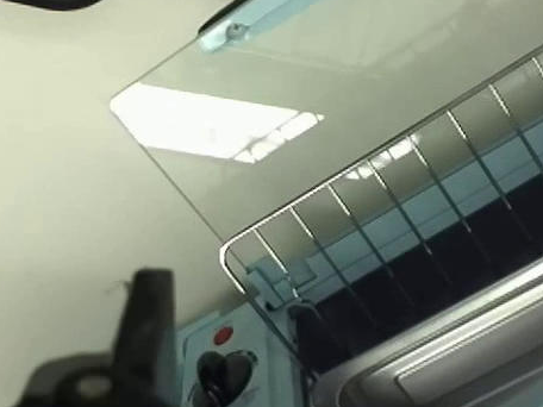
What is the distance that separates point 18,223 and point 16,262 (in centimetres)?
2.7

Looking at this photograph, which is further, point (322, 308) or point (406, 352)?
point (322, 308)

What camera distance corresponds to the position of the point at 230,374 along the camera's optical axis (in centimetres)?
45.5

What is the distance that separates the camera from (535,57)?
1.483ft

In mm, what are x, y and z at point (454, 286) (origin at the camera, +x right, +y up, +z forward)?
(96, -44, 466)

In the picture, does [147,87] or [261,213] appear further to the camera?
[261,213]

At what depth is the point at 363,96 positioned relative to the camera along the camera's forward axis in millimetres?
467

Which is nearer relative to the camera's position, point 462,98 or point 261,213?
point 462,98

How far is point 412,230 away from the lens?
0.452 metres

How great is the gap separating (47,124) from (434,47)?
210 mm

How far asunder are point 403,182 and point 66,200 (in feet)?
0.623

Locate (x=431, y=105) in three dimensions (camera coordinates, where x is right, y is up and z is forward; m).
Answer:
(0.085, 0.053, 0.471)

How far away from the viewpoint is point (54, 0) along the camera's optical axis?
1.340 ft

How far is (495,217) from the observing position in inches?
17.72

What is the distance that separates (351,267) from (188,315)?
4.76 inches

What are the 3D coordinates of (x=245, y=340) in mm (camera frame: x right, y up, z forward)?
(-14, -75, 476)

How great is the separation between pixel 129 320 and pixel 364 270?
33.6 cm

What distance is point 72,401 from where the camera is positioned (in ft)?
0.367

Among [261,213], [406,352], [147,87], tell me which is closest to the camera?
[406,352]

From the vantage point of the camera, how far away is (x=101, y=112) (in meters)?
0.466

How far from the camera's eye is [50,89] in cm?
45.8

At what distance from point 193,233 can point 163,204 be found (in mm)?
26

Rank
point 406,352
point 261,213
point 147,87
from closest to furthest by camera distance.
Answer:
point 406,352 < point 147,87 < point 261,213
